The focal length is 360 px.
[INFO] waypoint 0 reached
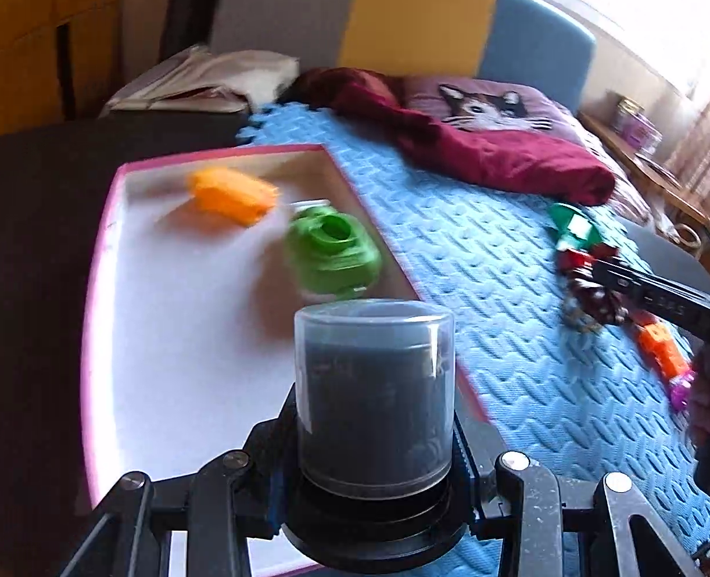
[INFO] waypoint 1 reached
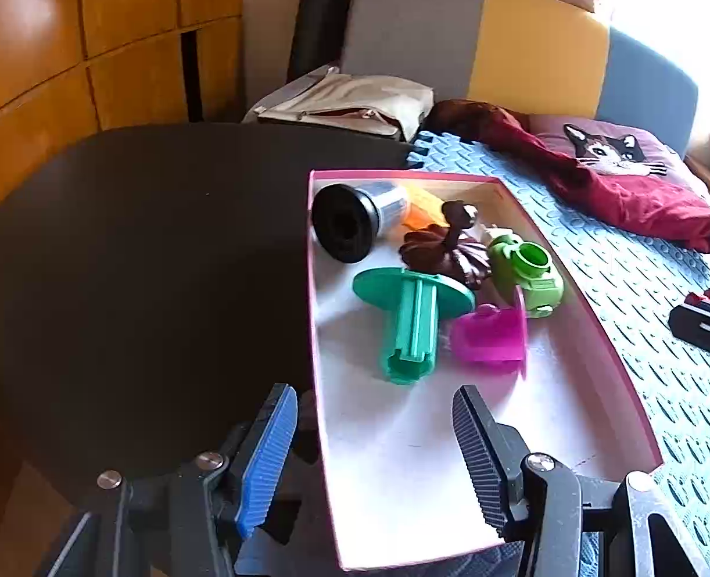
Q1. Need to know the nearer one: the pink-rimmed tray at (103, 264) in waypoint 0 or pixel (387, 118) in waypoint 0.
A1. The pink-rimmed tray at (103, 264) in waypoint 0

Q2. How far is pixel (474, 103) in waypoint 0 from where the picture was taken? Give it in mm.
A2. ~711 millimetres

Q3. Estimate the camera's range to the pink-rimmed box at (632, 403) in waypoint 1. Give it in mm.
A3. ~161 millimetres

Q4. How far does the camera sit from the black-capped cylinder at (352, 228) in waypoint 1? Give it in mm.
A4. ~244 millimetres

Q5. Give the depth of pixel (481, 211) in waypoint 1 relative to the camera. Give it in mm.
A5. ~325 millimetres

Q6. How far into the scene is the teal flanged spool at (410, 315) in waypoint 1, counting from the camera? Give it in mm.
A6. ~190 millimetres

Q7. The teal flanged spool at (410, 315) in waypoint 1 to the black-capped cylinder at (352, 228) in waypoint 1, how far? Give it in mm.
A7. ~84 millimetres

